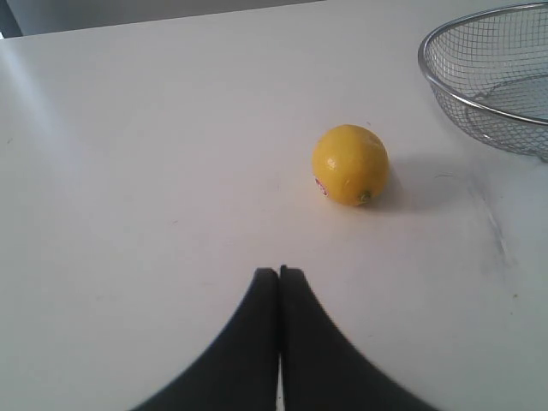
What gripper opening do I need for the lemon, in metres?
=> 0.053
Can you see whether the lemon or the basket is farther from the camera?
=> basket
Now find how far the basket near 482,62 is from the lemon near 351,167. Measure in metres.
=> 0.250
